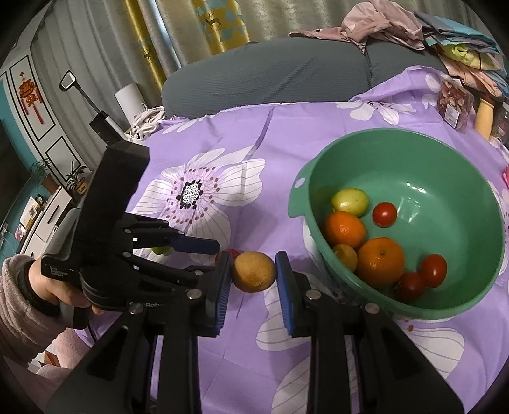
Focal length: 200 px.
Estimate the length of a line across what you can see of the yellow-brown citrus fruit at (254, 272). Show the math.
Real size ≈ 2.3 cm
Endpoints: (254, 251), (254, 292)
Size in the image = 292 - 251 = 41 px
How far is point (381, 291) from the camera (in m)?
0.130
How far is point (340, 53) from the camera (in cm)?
37.9
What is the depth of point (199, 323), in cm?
6.4
